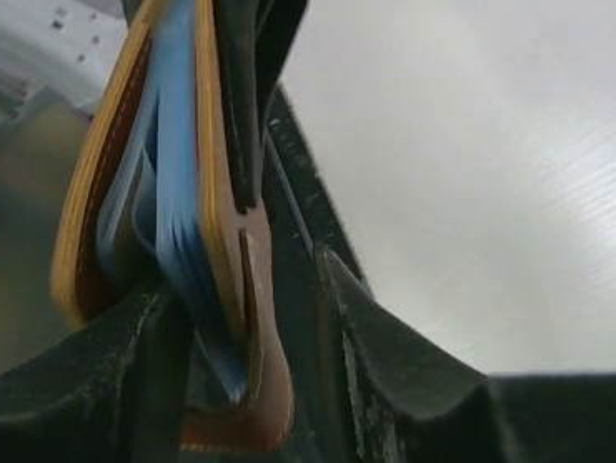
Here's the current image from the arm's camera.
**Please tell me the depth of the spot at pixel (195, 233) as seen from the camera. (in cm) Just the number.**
11

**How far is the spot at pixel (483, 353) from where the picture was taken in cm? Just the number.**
44

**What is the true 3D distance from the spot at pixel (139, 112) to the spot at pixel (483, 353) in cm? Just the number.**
36

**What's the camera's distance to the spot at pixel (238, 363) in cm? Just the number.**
13

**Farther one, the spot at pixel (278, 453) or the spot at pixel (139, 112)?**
spot at pixel (278, 453)

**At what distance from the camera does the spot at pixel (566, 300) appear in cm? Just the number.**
42

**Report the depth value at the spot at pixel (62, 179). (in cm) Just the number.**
71

